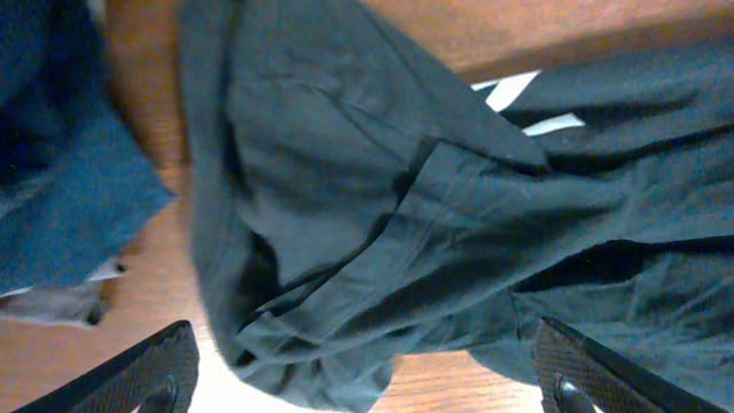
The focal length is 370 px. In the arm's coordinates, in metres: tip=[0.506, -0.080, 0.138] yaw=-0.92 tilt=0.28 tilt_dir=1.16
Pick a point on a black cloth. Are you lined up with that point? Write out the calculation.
Black cloth: pixel (406, 227)
Spot straight below the gripper: (393, 230)
Error right in the image ≈ 0.006 m
Error up in the image ≈ 0.000 m
Image right, in the arm's axes = (cos(yaw), sin(yaw)) = (cos(-0.92), sin(-0.92)) = (0.606, -0.796)
Image up, in the arm's axes = (-sin(yaw), cos(yaw)) = (0.796, 0.606)
Move = error right · image right + error up · image up = 0.006 · (0.606, -0.796) + 0.000 · (0.796, 0.606) = (0.004, -0.005) m
New position = tip + move = (0.506, -0.080) + (0.004, -0.005) = (0.510, -0.085) m
Distance to move = √(0.004² + (-0.005)²) = 0.006 m
Lined up (within 0.02 m)? 0.006 < 0.02, so yes
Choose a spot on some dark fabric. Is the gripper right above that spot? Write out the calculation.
Dark fabric: pixel (83, 191)
Spot straight below the gripper: (393, 230)
Error right in the image ≈ -0.154 m
Error up in the image ≈ 0.021 m
Image right, in the arm's axes = (cos(yaw), sin(yaw)) = (cos(-0.92), sin(-0.92)) = (0.606, -0.796)
Image up, in the arm's axes = (-sin(yaw), cos(yaw)) = (0.796, 0.606)
Move = error right · image right + error up · image up = -0.154 · (0.606, -0.796) + 0.021 · (0.796, 0.606) = (-0.077, 0.135) m
New position = tip + move = (0.506, -0.080) + (-0.077, 0.135) = (0.429, 0.055) m
Distance to move = √((-0.077)² + 0.135²) = 0.155 m
Lined up (within 0.02 m)? 0.155 ≥ 0.02, so no
